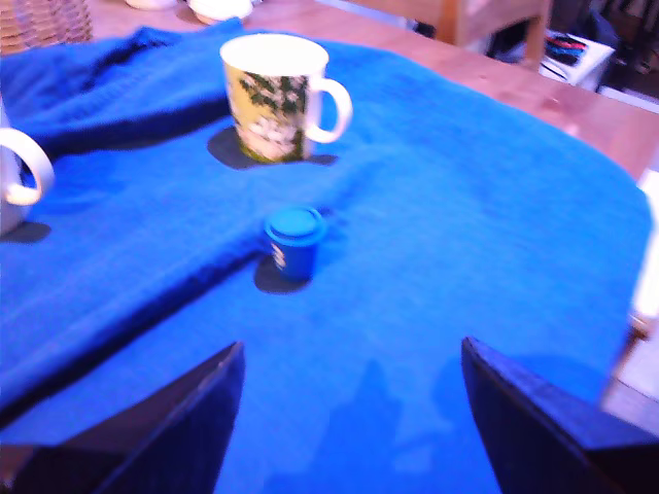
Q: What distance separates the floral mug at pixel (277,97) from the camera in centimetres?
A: 35.4
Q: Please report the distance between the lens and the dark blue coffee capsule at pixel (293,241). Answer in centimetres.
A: 27.2
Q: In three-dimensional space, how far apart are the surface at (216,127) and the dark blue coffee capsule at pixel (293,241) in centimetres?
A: 21.0
